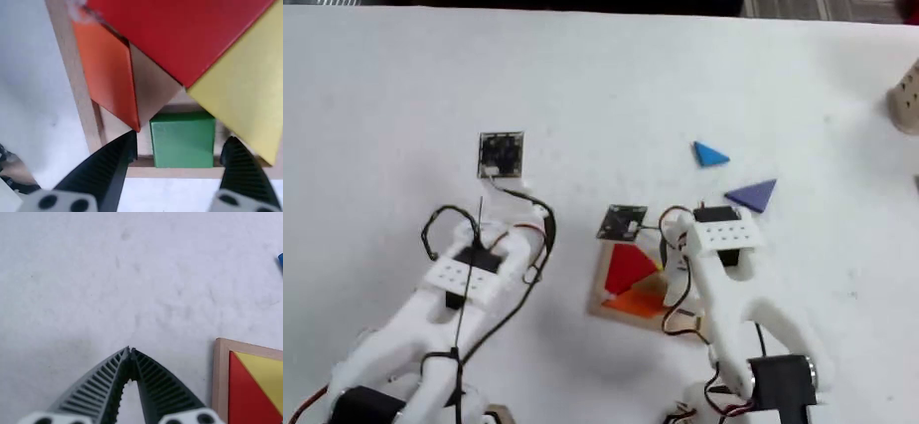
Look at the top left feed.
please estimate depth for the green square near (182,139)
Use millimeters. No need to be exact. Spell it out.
one hundred twenty-six millimetres
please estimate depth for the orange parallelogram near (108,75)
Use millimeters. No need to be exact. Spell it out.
one hundred eleven millimetres
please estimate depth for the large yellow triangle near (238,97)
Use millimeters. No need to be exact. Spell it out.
one hundred nine millimetres
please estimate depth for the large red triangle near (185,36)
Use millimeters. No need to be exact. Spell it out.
ninety-seven millimetres
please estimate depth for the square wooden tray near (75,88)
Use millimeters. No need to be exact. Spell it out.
one hundred nineteen millimetres
